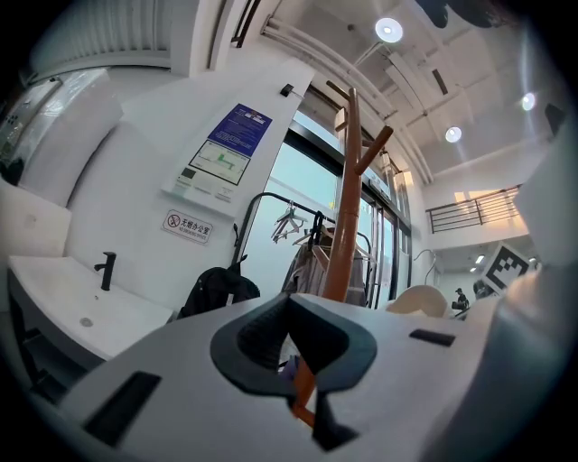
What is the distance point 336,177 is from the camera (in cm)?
178.8

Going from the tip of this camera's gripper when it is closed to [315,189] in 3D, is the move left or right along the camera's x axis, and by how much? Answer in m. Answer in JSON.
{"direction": "right", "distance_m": 0.306}

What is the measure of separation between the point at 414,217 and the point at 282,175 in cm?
378.0

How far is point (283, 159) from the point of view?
139.3 cm

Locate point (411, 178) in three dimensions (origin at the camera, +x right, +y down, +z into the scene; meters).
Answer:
(3.762, -1.541, 3.210)

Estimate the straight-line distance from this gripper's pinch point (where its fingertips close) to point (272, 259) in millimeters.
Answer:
1005

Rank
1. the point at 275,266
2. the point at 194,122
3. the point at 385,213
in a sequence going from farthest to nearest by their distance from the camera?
the point at 385,213, the point at 275,266, the point at 194,122

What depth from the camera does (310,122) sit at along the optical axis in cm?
183.2

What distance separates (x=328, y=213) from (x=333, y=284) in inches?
57.98

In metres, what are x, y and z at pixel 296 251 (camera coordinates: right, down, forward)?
(0.069, 0.206, 1.194)

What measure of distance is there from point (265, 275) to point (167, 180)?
0.908m

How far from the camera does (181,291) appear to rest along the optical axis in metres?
0.527

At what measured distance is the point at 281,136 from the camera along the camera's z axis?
3.068 feet

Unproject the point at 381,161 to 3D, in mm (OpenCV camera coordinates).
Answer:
(2593, -1885, 3155)

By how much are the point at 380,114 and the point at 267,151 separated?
12.114 ft

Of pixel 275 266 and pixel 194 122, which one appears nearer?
pixel 194 122

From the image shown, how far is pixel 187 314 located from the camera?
38.0 centimetres

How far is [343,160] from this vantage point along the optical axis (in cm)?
170.5

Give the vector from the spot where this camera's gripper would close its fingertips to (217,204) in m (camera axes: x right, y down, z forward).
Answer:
(-0.374, -0.176, 0.534)

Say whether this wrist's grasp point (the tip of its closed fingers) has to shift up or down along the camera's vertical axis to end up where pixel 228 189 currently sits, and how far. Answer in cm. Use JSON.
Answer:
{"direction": "up", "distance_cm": 26.5}

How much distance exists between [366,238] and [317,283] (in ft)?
2.088

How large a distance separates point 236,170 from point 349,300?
0.966m

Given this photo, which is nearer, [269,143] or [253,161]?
[253,161]

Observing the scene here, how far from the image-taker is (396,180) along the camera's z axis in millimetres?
3441

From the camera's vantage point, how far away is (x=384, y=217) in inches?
83.78

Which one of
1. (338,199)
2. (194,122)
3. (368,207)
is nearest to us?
(194,122)

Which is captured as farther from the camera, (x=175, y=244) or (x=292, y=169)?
(x=292, y=169)
